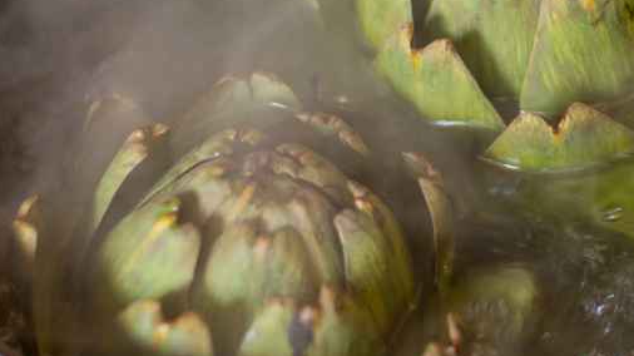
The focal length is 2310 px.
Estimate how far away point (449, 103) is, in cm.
58.8
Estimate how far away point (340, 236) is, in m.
0.535
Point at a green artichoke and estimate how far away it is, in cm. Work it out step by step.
Location: (243, 257)
Opposite edges: (13, 243), (528, 277)
Size in pixels = sqrt((528 - 13)^2 + (277 - 243)^2) = 516 px
Actual size ≈ 11.9 cm
Depth = focal length * actual size / size in pixels = 2310 * 11.9 / 516 = 53.3 cm
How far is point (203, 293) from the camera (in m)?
0.530
